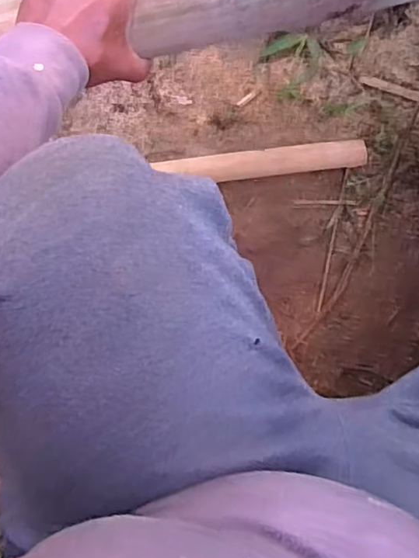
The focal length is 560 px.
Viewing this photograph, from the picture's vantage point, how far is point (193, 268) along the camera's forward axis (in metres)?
0.307

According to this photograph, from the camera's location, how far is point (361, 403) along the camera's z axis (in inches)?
19.49

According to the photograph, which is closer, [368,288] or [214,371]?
[214,371]

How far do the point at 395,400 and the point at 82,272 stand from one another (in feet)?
1.051

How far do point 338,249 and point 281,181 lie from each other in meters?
0.101

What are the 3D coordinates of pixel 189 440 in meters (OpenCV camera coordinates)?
(-0.012, 0.084, 0.344)

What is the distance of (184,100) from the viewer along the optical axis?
0.654 meters

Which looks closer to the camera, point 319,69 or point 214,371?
point 214,371

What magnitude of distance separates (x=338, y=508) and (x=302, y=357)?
337mm

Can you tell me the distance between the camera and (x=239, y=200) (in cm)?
67.5

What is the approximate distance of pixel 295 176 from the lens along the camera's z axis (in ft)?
2.149

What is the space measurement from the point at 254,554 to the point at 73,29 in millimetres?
353

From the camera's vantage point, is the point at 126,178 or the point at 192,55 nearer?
the point at 126,178

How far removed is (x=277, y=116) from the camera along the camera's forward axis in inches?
25.58

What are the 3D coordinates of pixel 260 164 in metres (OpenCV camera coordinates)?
(0.058, -0.132, 0.629)

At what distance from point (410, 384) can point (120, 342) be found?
12.02 inches

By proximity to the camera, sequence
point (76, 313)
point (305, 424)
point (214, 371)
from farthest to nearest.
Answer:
1. point (305, 424)
2. point (214, 371)
3. point (76, 313)

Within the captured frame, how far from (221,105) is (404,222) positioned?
9.87 inches

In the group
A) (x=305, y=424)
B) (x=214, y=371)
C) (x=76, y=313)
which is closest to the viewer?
(x=76, y=313)

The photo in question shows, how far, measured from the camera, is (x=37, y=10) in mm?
408

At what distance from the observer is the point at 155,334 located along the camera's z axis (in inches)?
11.77

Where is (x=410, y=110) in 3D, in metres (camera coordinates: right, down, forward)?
(0.232, -0.197, 0.635)

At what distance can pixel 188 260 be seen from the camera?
11.99 inches
